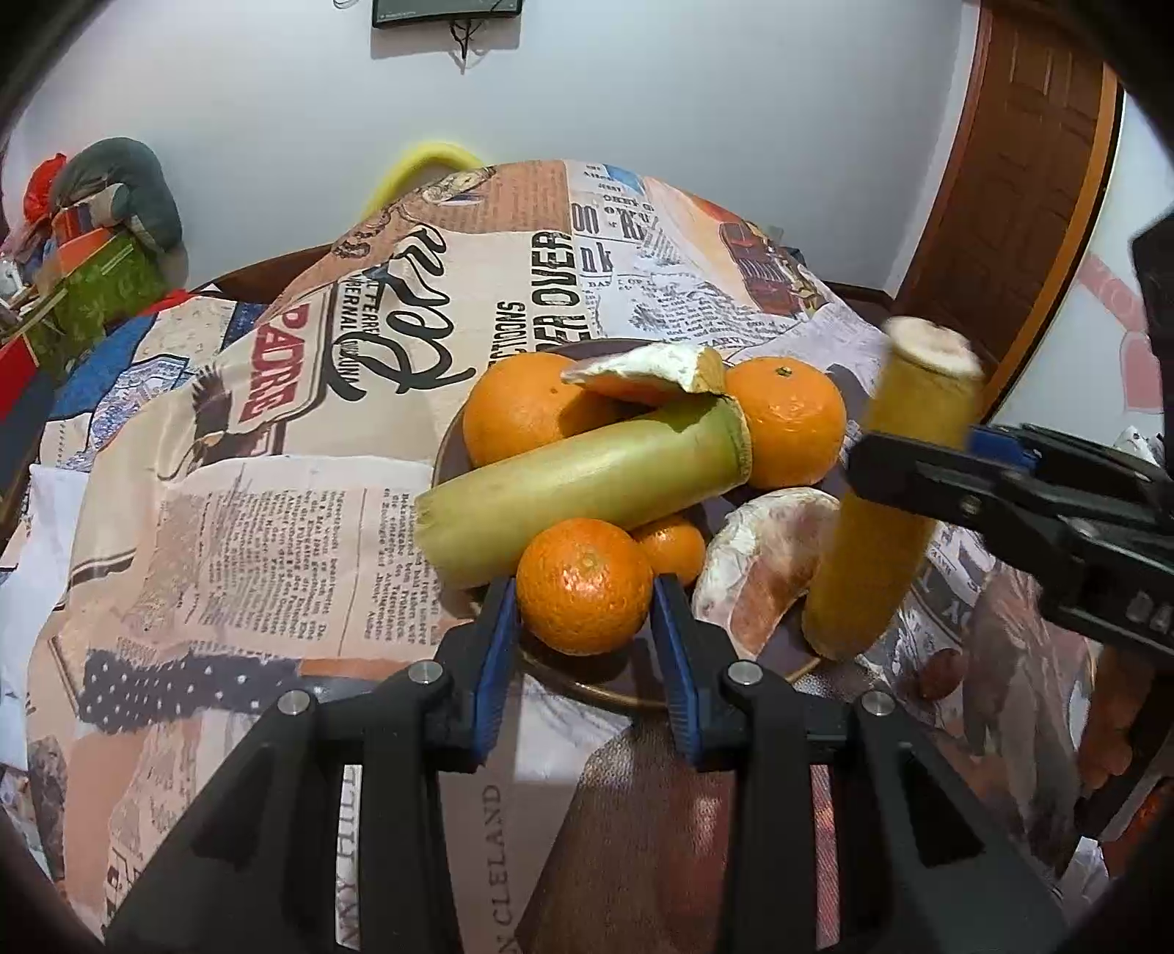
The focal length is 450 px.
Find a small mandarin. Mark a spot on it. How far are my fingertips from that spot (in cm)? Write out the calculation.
Where the fingertips would meet: at (588, 591), depth ≈ 13.1 cm
Small mandarin: at (585, 596), depth ≈ 10.3 cm
Forward = object depth − fingertip depth = 10.3 − 13.1 = -2.8 cm
Right of the fingertips ≈ 0.0 cm
Down from the fingertips ≈ -0.6 cm
Straight-line distance = √(forward² + right² + down²) = √((-2.8)² + 0.0² + (-0.6)²) = 2.9 cm
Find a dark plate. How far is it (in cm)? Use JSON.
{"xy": [646, 690], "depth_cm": 13.0}
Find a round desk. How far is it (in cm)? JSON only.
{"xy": [294, 514], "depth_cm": 15.7}
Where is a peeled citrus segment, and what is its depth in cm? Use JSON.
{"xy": [756, 557], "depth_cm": 15.7}
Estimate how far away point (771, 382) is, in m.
0.18
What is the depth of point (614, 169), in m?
0.54
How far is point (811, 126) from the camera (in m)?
1.14
